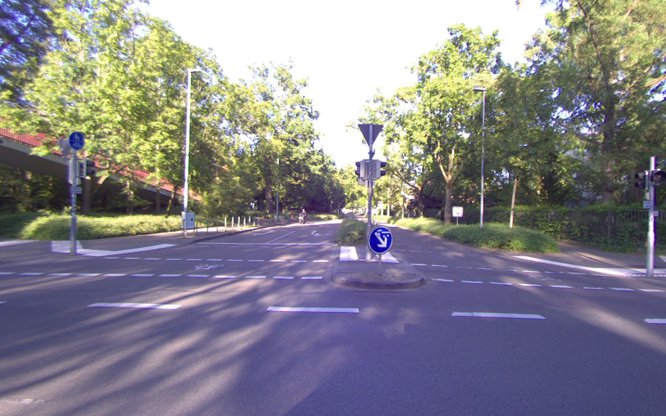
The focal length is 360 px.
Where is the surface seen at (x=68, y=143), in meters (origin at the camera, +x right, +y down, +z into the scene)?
(-8.68, -2.04, 12.04)

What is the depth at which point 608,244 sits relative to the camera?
16.0m

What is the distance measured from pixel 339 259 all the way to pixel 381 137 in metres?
19.9

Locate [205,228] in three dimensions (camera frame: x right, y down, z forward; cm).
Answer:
(-774, 120, 2212)

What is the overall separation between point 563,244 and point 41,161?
29.9 metres

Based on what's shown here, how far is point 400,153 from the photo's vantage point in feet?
141

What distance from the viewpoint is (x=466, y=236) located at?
758 inches

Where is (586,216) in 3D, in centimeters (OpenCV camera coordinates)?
(1312, 42, 1823)

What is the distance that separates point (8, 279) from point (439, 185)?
45983 millimetres

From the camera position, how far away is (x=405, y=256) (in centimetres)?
1200

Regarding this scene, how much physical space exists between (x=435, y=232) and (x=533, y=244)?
33.1 ft

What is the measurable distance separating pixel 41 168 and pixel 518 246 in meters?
30.8

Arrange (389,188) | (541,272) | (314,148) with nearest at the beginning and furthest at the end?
(541,272)
(314,148)
(389,188)

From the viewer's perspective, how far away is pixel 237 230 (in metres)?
23.3

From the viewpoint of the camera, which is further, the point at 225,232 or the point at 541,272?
the point at 225,232

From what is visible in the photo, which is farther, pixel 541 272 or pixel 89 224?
pixel 89 224

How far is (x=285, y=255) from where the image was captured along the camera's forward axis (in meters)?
11.9

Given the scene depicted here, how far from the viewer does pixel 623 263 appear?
12.3 meters

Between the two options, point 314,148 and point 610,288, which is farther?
point 314,148

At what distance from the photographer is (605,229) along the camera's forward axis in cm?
1634

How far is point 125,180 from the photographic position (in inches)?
956

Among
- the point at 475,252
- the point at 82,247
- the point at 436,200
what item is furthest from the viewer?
the point at 436,200

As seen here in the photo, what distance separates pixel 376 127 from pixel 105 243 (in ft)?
35.7
